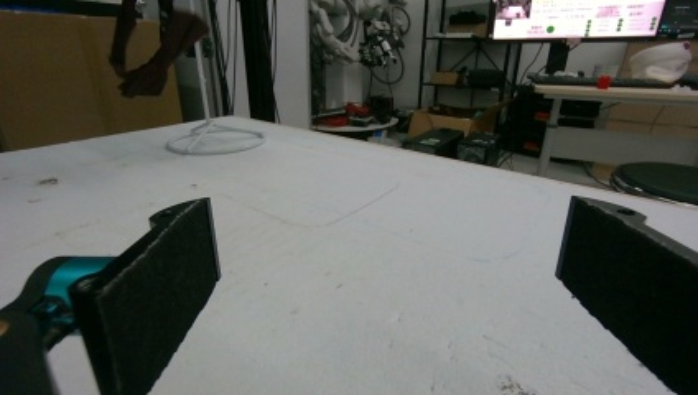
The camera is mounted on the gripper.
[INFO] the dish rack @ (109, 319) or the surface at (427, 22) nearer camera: can't see any dish rack
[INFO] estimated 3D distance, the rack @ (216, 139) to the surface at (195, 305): 1.7ft
